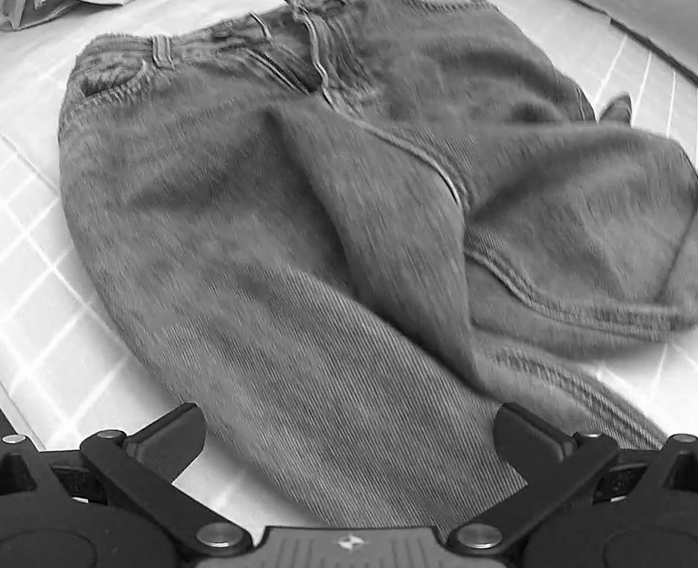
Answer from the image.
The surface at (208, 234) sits 18.2 centimetres from the camera.
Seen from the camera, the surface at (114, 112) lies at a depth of 20.4 centimetres.
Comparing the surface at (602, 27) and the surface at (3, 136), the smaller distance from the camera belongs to the surface at (3, 136).
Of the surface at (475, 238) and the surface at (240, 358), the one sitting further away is the surface at (475, 238).
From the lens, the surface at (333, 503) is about 13.8 centimetres away.
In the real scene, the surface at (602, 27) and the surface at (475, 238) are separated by 41.4 centimetres, point to point.
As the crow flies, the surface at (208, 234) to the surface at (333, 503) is 12.1 centimetres.
